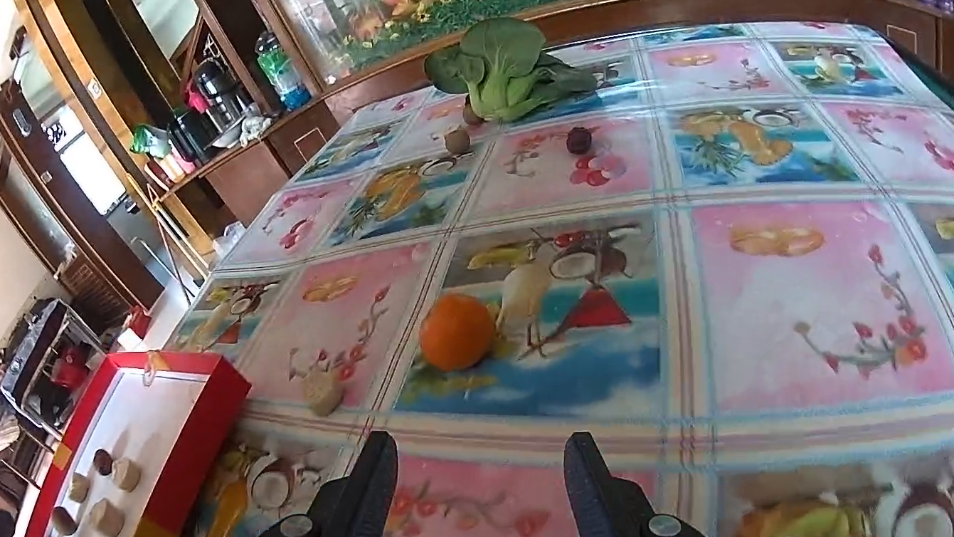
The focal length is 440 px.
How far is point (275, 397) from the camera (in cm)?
23.9
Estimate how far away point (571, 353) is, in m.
0.18
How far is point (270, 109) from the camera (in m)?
1.25
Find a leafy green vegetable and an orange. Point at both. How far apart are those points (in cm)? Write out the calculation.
Leafy green vegetable: at (506, 73), depth: about 33.9 cm
Orange: at (455, 336), depth: about 18.3 cm
Gap in the image plane: about 23.0 cm
Depth gap = 33.9 - 18.3 = 15.6 cm
Total distance = sqrt(gap in the image plane^2 + depth gap^2) = sqrt(23.0^2 + 15.6^2) = 27.8 cm
